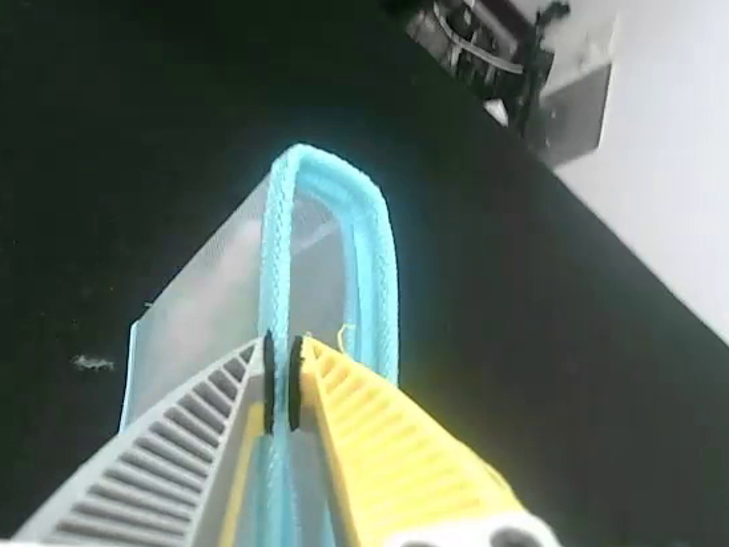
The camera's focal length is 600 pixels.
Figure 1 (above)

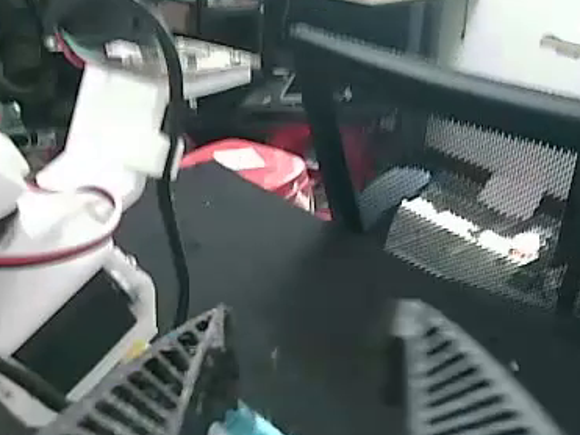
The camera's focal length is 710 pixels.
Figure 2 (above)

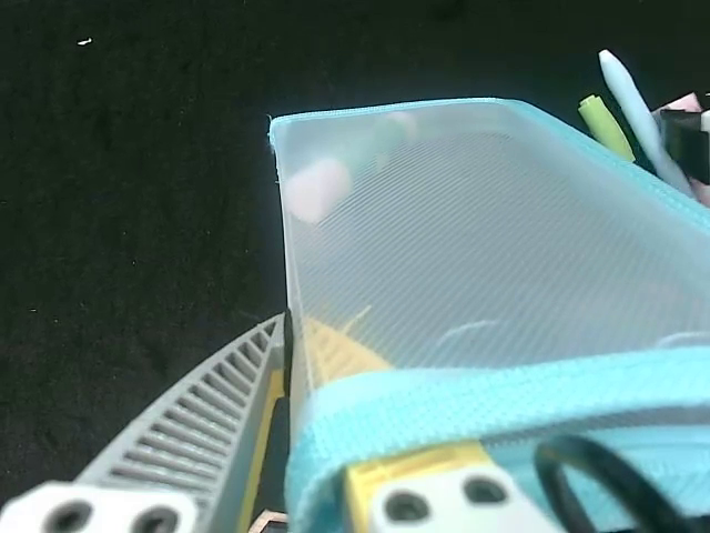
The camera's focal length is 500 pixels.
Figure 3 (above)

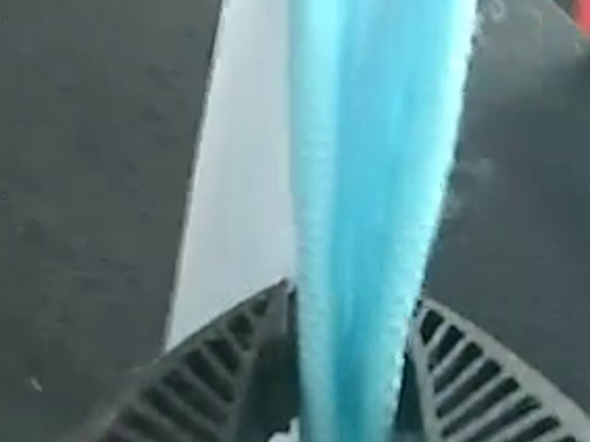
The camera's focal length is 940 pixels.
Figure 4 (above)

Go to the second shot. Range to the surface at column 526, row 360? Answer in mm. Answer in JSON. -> {"value_mm": 492}
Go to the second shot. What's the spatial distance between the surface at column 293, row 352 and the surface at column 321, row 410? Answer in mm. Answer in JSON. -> {"value_mm": 56}
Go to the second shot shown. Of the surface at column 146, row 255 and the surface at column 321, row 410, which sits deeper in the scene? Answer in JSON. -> {"value": "surface at column 146, row 255"}
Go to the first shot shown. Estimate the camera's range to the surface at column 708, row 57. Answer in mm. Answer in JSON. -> {"value_mm": 1060}
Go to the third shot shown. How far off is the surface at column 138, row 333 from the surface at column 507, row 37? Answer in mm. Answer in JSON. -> {"value_mm": 262}
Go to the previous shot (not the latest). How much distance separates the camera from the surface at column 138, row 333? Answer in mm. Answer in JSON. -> {"value_mm": 281}
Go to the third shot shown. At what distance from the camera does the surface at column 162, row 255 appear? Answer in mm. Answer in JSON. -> {"value_mm": 281}
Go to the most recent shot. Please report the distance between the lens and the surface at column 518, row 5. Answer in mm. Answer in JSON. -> {"value_mm": 598}
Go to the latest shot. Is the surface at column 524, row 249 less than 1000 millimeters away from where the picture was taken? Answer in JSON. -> {"value": true}
